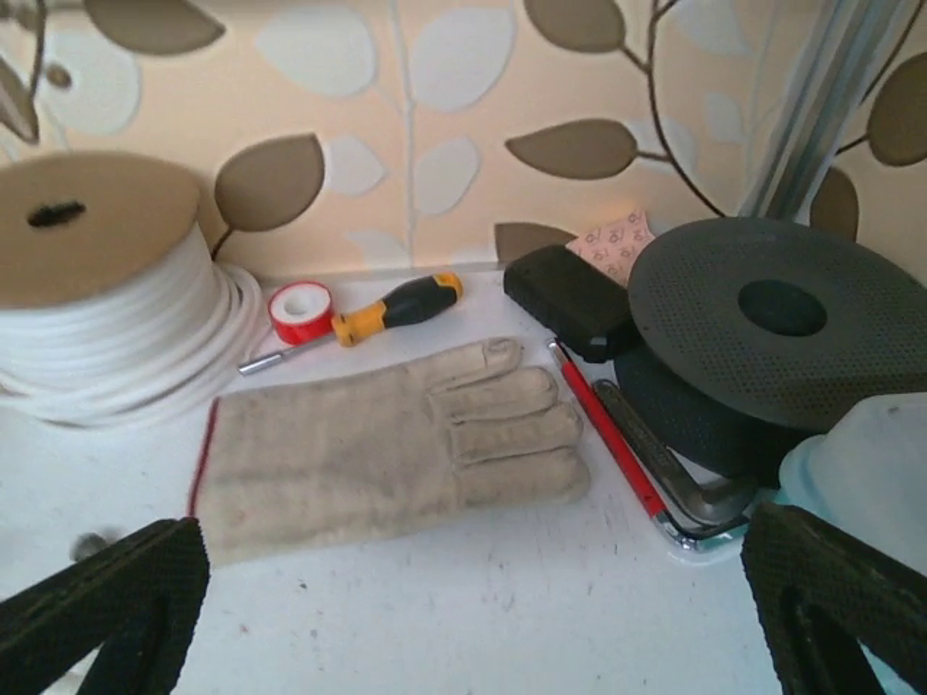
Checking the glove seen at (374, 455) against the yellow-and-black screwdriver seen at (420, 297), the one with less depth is the glove.
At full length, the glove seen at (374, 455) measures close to 9.7 inches.
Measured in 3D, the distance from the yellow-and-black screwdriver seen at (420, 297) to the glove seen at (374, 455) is 5.6 inches.
